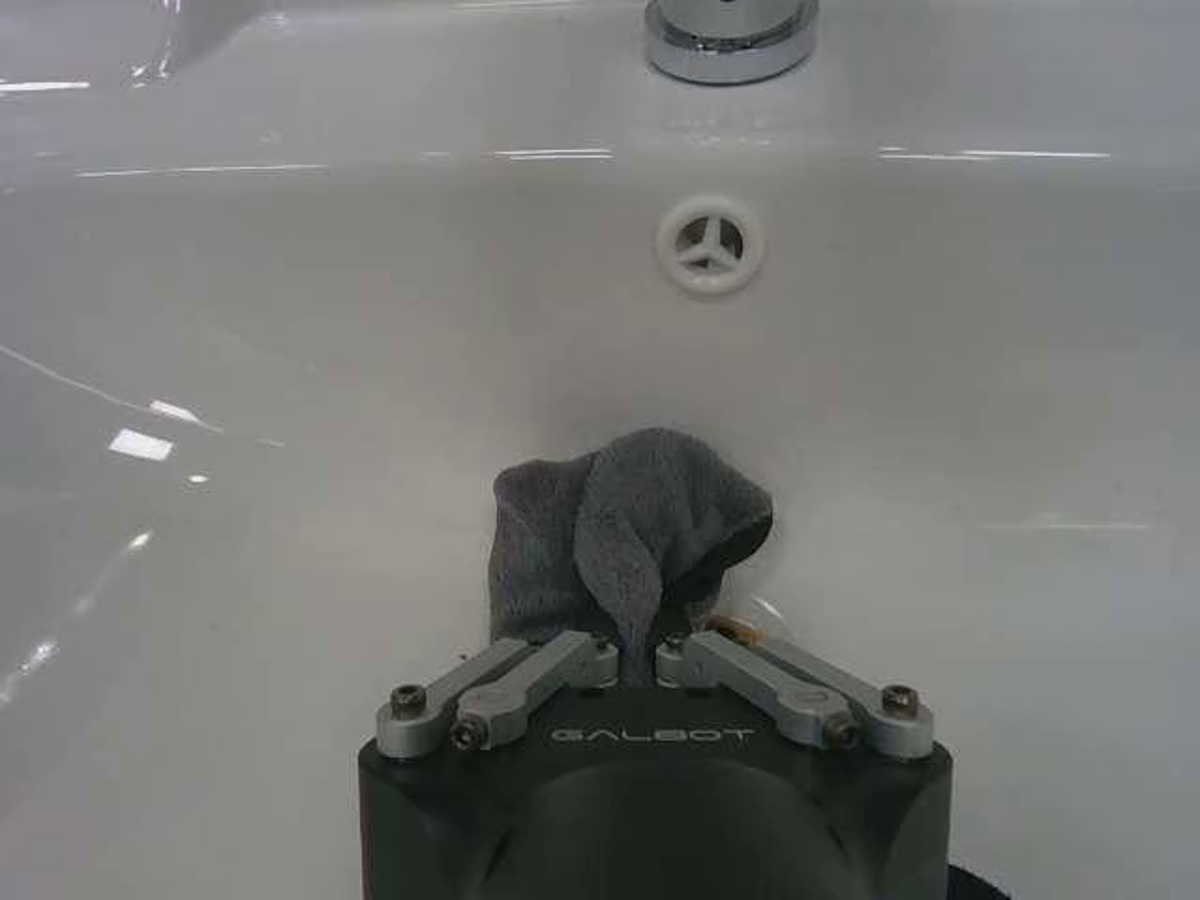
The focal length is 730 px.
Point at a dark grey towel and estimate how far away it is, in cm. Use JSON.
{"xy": [619, 539], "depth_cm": 18.7}
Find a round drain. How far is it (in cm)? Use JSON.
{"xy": [709, 239], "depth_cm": 19.5}
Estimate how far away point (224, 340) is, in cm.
23.8
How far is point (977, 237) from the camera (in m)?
0.18
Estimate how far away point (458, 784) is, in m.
0.10
